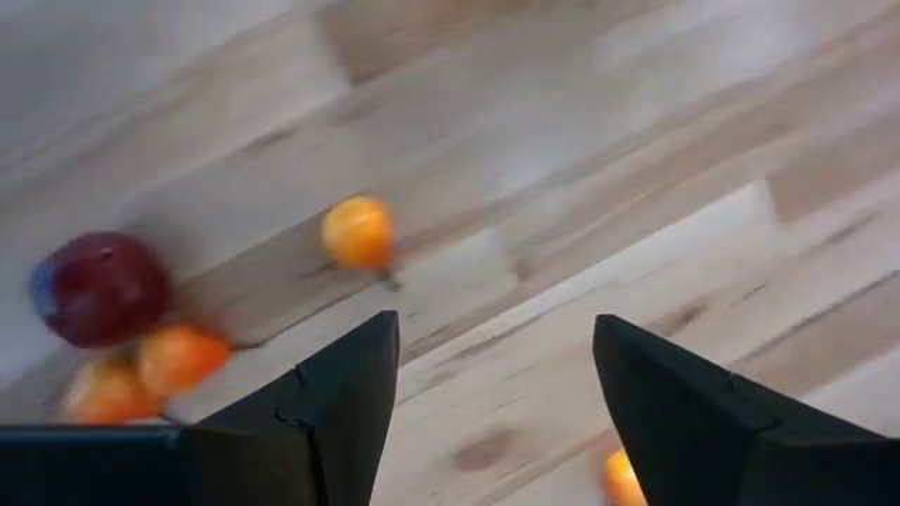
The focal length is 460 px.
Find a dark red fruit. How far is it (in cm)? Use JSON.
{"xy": [101, 286], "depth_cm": 17.8}
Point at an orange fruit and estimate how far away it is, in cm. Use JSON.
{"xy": [183, 353], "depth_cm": 20.2}
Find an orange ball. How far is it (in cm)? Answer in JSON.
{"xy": [110, 399], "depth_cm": 19.5}
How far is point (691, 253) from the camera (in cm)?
24.7
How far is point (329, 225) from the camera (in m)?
0.20
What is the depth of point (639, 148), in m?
0.24
